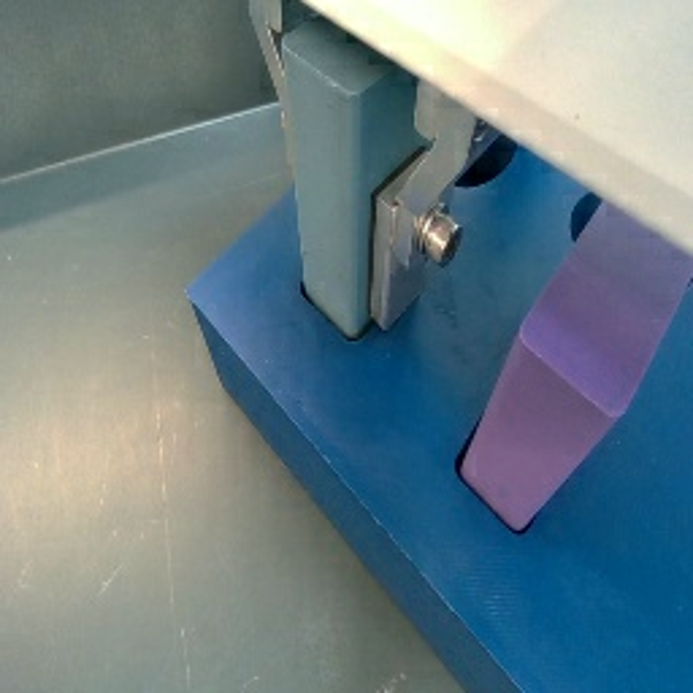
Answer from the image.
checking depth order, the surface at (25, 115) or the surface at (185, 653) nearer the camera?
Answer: surface at (185, 653)
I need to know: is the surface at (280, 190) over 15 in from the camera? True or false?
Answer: False
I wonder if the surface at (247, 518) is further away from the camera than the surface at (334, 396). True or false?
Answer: True
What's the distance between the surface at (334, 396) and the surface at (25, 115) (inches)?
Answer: 9.4
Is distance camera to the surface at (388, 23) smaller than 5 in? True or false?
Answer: True
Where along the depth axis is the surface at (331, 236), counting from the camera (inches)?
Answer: 4.9
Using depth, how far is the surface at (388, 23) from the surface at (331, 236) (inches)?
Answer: 2.1
